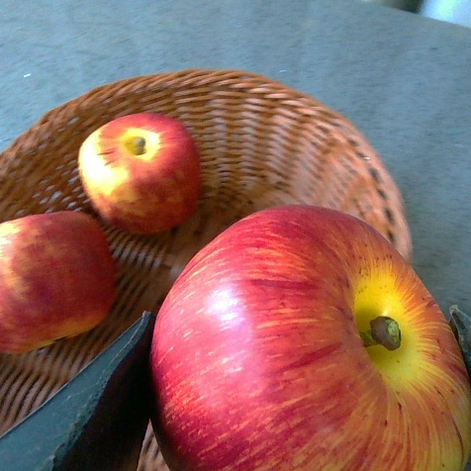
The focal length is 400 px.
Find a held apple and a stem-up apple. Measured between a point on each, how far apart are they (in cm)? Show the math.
Held apple: pixel (285, 337), depth ≈ 6.9 cm
Stem-up apple: pixel (139, 171), depth ≈ 21.4 cm
Difference in the image plane ≈ 9.1 cm
Depth difference = 21.4 - 6.9 = 14.5 cm
Total distance = √(difference in the image plane² + depth difference²) = √(9.1² + 14.5²) = 17.1 cm
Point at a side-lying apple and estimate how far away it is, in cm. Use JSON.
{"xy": [29, 280], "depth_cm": 17.1}
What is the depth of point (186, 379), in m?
0.072
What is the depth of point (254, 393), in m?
0.066
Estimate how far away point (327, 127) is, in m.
0.241
